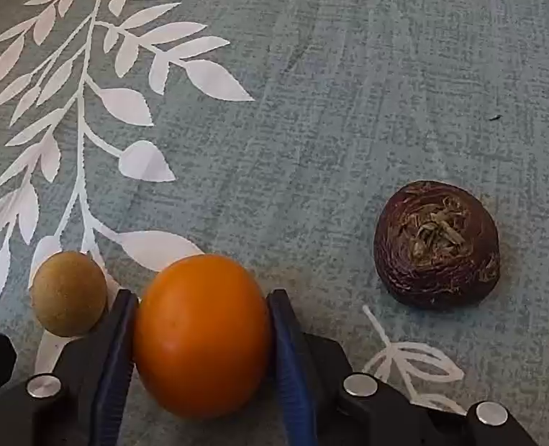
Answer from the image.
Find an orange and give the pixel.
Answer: (x=203, y=344)
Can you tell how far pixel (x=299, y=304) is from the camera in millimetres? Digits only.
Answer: 135
